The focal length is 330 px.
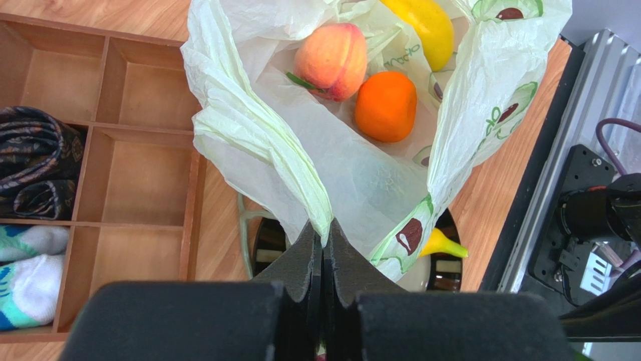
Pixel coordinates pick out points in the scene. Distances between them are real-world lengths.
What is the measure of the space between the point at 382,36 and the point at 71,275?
357 mm

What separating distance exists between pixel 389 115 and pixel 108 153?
0.271 m

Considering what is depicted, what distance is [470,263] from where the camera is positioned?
0.385 meters

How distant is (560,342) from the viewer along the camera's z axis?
3.2cm

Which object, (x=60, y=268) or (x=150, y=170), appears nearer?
(x=60, y=268)

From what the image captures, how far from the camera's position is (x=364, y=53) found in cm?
31.5

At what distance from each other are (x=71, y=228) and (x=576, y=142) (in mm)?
596

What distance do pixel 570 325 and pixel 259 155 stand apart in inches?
6.88

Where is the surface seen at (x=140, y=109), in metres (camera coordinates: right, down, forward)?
(-0.186, -0.075, 0.326)

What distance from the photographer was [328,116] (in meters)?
0.262

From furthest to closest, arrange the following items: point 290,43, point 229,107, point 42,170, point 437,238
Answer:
1. point 437,238
2. point 290,43
3. point 42,170
4. point 229,107

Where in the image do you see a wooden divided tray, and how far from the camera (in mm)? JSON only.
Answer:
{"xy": [113, 113], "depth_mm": 305}

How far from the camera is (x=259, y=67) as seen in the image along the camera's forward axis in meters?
0.285

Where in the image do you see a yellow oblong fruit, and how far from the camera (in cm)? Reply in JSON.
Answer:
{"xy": [428, 26], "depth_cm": 31.6}

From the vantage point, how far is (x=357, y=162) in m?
0.240

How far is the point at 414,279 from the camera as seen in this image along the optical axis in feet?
1.166

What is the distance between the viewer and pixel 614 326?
0.152m

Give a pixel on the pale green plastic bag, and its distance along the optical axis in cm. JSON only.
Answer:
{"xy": [361, 180], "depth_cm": 23.3}

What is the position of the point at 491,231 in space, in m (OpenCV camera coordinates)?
(0.205, 0.059, 0.399)

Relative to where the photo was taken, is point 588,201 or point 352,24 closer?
point 352,24
